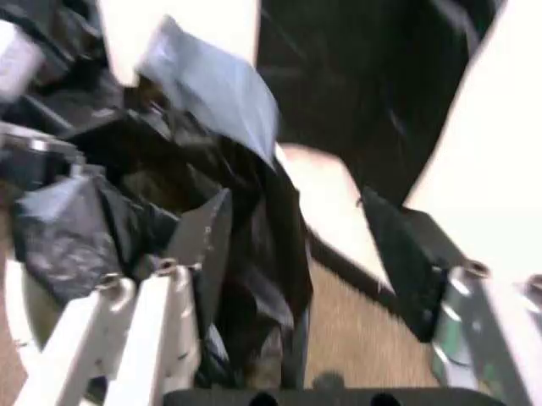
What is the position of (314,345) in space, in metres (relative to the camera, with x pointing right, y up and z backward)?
(0.098, -0.214, -0.550)

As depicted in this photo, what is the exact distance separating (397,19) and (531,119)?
19.2 cm

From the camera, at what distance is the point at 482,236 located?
0.425 m

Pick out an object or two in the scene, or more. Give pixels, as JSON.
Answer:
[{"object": "garbage bag", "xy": [220, 245]}]

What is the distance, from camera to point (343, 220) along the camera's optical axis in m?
0.560

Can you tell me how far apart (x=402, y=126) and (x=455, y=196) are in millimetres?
141

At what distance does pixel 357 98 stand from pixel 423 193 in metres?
0.164

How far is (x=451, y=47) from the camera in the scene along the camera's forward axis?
0.295 m

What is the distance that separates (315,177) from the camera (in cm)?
55.3

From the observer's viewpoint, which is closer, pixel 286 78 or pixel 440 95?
pixel 440 95

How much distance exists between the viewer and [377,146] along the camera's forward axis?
0.417 metres

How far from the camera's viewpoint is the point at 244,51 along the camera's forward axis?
51.2 cm

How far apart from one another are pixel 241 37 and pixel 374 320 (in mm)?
515

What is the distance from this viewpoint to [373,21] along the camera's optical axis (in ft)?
1.165

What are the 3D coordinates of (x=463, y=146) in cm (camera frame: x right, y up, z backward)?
(28.4, 6.1, -38.9)

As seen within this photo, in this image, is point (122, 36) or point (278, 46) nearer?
point (278, 46)

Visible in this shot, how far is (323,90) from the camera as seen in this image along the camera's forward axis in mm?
435

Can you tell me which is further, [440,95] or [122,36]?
[122,36]
